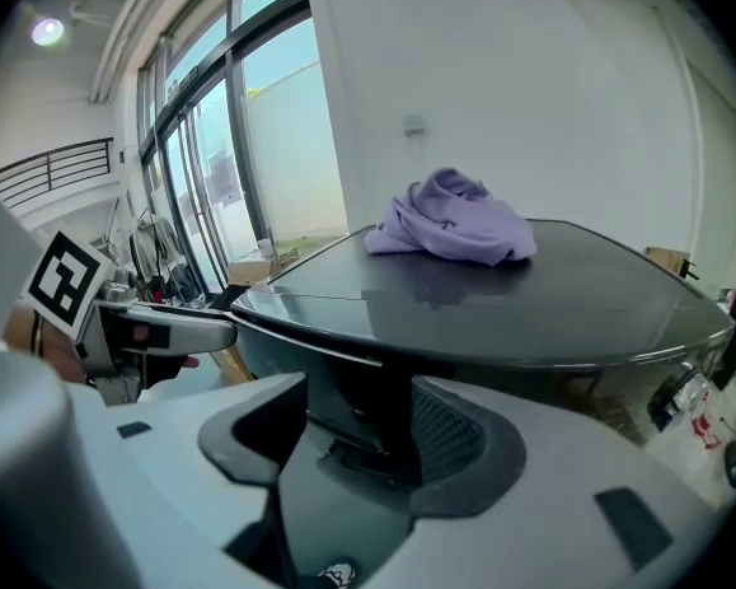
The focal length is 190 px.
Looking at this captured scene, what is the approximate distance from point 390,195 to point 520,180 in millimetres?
577

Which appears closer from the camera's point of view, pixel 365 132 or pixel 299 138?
pixel 365 132

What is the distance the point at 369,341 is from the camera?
0.391 ft

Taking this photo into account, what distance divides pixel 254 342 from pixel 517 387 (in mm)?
222

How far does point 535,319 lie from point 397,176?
2.784 feet

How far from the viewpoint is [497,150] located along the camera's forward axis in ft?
1.908

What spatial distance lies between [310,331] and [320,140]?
52.11 inches

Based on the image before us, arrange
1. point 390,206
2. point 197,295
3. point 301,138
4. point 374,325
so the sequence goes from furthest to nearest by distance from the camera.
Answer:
point 197,295
point 301,138
point 390,206
point 374,325

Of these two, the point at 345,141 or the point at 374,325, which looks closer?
the point at 374,325

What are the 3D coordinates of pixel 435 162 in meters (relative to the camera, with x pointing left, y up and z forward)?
(-0.290, 0.555, 0.684)

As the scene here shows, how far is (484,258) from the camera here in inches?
7.15

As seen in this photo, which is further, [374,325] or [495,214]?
[495,214]

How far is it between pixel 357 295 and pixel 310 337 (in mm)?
59

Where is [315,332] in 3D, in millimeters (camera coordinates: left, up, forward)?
(38, -28, 136)

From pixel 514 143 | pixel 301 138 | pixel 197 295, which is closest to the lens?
pixel 514 143

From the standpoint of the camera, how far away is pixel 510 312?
0.118 metres

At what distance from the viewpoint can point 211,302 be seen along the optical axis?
220.2 cm

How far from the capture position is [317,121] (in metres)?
0.921

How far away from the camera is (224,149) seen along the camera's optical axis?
1.171m

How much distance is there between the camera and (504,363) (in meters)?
0.087

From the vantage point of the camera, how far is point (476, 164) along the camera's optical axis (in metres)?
0.639

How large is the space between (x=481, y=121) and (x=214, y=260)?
2.583 meters

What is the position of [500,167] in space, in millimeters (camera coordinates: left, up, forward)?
(-555, 519, 611)
